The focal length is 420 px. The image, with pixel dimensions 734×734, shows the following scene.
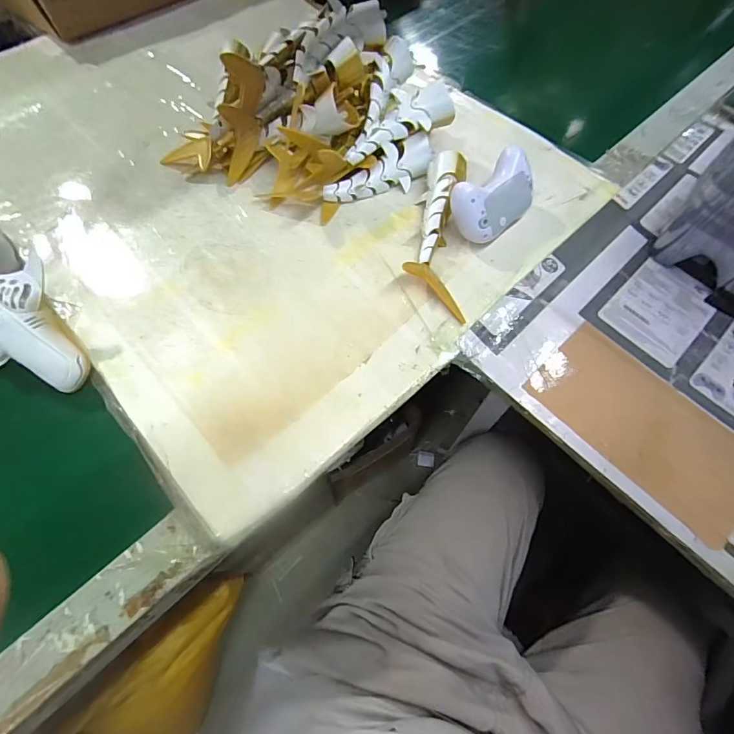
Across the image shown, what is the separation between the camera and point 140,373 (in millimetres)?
413

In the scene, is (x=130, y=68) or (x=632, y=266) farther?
(x=130, y=68)

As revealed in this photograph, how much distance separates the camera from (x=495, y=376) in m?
0.419

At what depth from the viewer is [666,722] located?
43.5cm

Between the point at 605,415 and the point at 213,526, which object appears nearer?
the point at 213,526

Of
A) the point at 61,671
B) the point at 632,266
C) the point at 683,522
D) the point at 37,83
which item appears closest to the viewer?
the point at 61,671

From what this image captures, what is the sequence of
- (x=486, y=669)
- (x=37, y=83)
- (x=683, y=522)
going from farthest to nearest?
(x=37, y=83), (x=486, y=669), (x=683, y=522)

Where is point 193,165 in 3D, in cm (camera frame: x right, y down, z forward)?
(-21.9, -25.5, 52.8)

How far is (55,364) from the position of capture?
0.396 metres

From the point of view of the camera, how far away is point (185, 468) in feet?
1.210

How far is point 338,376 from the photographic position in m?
0.408

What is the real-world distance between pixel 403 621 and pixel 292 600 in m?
0.693

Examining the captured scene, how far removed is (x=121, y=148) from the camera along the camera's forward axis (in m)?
0.558

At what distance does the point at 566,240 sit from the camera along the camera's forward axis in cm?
48.7

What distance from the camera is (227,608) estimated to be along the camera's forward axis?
859 millimetres

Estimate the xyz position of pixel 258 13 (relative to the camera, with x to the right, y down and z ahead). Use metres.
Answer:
(-0.182, -0.590, 0.698)

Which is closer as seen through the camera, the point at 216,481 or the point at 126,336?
the point at 216,481

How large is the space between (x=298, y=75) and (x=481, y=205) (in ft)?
0.835

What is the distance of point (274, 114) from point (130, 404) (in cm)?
37.4

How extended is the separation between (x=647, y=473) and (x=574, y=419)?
0.251 feet

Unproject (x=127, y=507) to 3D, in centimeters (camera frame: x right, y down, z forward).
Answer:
(-25.7, 15.1, 44.9)

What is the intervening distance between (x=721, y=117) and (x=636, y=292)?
0.381 meters

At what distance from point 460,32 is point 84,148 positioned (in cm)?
64.0
